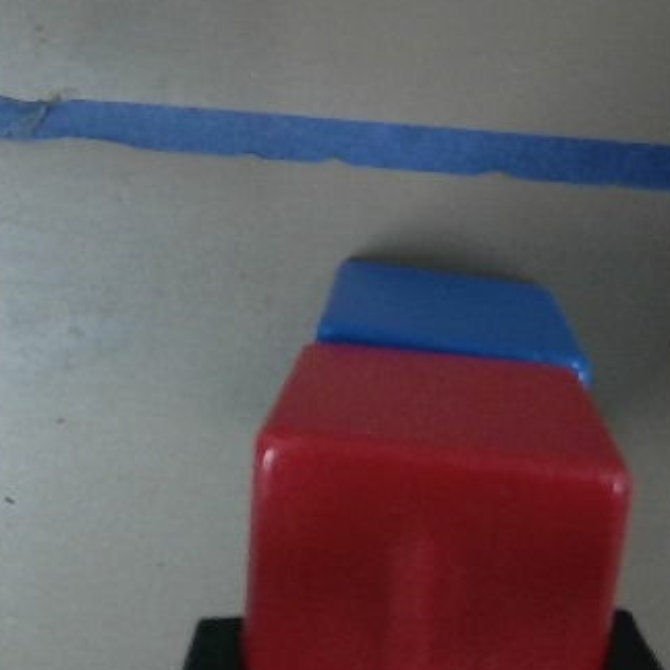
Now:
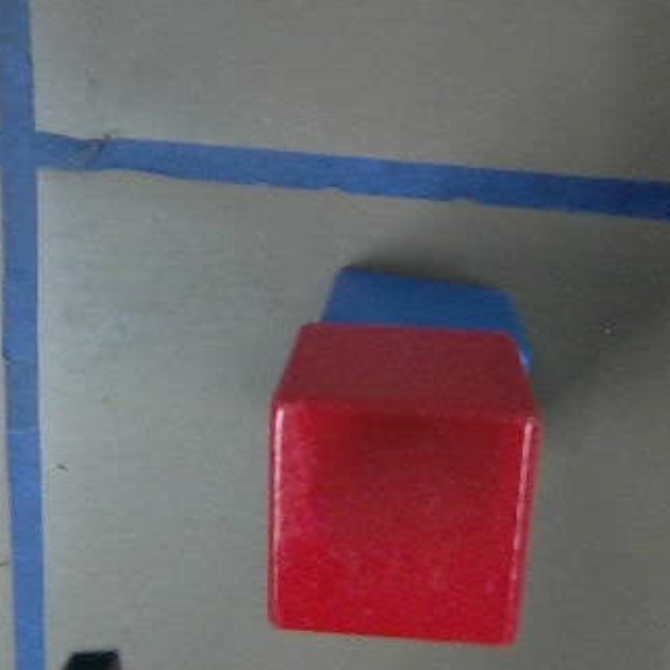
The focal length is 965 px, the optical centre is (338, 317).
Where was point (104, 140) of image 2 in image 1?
[53, 101]
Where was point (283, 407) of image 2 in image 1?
[275, 448]
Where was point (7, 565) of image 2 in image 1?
out of view
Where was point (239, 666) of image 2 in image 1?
out of view
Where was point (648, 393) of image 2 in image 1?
out of view
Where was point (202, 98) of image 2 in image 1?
[172, 48]
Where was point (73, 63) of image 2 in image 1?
[13, 5]
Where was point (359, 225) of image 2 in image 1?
[368, 205]
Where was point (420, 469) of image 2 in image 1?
[459, 535]
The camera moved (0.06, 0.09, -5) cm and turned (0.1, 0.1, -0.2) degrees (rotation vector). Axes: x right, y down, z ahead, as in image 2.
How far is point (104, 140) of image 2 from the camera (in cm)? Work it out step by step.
Match in image 1: (53, 101)
Lens distortion: small
With the camera's turn undone = (53, 101) rotated by (-0.1, -0.1, 0.2) degrees = (52, 102)
Shift in x = 52 - 104 = -52 px
Pixels from centre = 52 - 338 = -286 px
Depth = (focal length * move right - pixels from centre * move ahead) / shift = (965 * 0.06 - (-286) * (-5)) / (-52) = (57.9 - 1430) / (-52) = -1372.1 / (-52) = 26.4 cm
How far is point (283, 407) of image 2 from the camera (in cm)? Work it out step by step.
Match in image 1: (275, 448)
Lens distortion: small
With the camera's turn undone = (275, 448) rotated by (-0.1, -0.1, 0.2) degrees = (273, 450)
Shift in y = 450 - 407 = 43 px
Pixels from centre = 450 - 317 = 133 px
Depth = (focal length * move down - pixels from centre * move ahead) / shift = (965 * 0.09 - 133 * (-5)) / 43 = (86.85 - (-665)) / 43 = 751.85 / 43 = 17.5 cm
